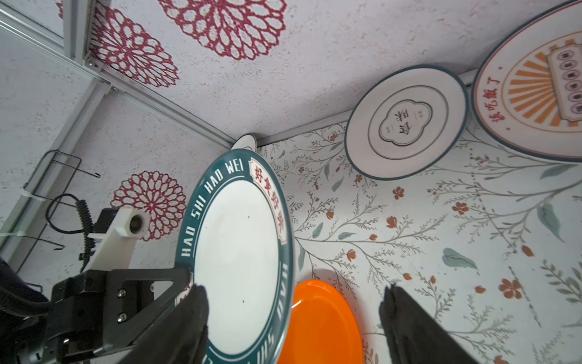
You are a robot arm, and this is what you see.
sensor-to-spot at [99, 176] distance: 49.4 cm
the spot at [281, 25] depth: 33.6 cm
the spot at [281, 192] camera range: 14.9 cm
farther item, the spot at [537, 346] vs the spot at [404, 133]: the spot at [404, 133]
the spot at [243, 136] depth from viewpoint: 70.3 cm
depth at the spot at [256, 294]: 16.8 cm
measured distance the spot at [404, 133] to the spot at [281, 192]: 26.4 cm
